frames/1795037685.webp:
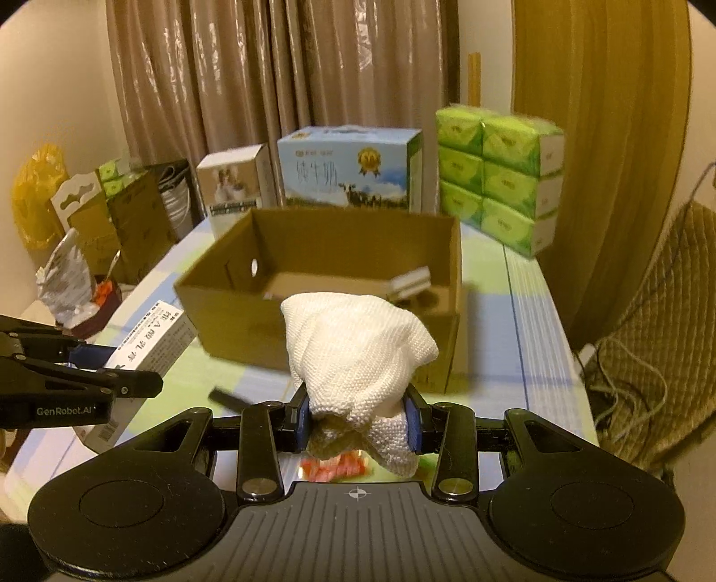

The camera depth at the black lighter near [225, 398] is 38.5 centimeters.
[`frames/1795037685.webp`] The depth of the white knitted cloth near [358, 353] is 12.4 centimeters.
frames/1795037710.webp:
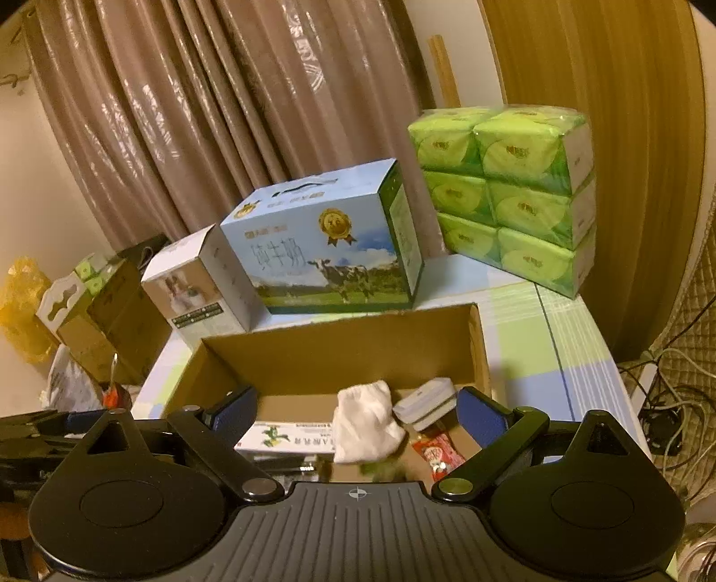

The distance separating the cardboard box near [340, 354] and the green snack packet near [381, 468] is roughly 13.4 centimeters.
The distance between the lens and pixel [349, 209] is 41.3 centimeters.
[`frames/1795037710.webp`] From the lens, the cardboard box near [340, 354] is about 37.0 centimeters away.
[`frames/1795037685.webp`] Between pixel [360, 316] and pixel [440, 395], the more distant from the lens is pixel [440, 395].
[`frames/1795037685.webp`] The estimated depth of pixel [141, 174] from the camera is 116.8 centimeters.
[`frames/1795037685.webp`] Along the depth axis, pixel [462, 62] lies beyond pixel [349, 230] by 48.2 centimeters.
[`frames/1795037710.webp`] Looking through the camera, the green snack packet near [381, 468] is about 33.2 centimeters away.
